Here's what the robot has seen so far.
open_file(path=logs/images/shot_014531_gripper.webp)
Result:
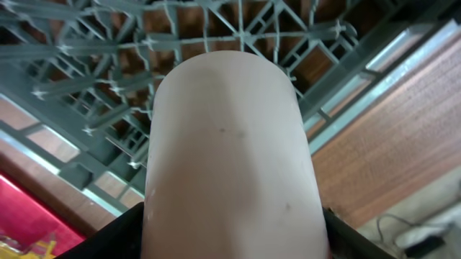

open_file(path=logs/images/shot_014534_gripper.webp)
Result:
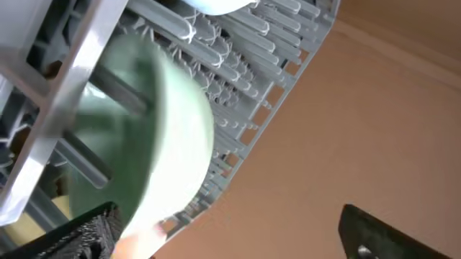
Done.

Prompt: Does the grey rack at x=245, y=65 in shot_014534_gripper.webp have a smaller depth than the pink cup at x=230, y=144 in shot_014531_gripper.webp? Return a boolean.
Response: False

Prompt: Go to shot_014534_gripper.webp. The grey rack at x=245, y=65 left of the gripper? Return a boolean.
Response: False

